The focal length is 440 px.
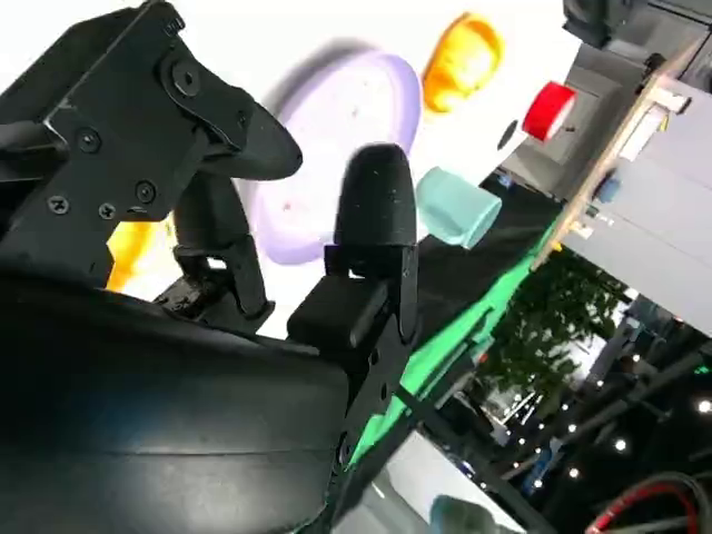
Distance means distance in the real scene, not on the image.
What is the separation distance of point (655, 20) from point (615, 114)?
0.354 meters

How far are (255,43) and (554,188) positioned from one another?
213.0cm

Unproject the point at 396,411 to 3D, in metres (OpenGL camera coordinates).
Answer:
(0.086, -0.300, -0.932)

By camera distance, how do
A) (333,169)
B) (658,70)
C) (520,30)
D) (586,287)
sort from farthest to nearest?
(586,287) → (658,70) → (520,30) → (333,169)

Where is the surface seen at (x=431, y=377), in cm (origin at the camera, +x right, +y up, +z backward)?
(19.2, -27.5, -112.6)

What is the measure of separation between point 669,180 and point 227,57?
88.98 inches

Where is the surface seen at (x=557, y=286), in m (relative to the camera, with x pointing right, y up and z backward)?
(1.679, -0.127, -3.624)

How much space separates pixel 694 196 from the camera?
190.4 cm

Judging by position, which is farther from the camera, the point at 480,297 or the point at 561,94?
the point at 480,297

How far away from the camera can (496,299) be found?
1215 millimetres

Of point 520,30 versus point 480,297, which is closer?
point 520,30

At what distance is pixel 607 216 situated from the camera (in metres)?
2.214

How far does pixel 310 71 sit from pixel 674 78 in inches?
77.61

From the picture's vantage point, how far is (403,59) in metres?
0.341

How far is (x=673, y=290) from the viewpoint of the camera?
7.314 ft

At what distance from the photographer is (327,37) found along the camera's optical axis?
0.292 meters

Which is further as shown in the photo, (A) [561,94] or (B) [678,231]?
(B) [678,231]

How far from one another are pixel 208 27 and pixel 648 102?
6.283 ft

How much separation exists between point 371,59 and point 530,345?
3858mm

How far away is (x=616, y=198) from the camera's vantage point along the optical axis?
6.985 feet

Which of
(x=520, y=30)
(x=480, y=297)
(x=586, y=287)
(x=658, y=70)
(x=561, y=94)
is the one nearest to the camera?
(x=520, y=30)

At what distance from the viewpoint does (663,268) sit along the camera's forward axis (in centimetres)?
219.1

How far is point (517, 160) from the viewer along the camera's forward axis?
7.093ft
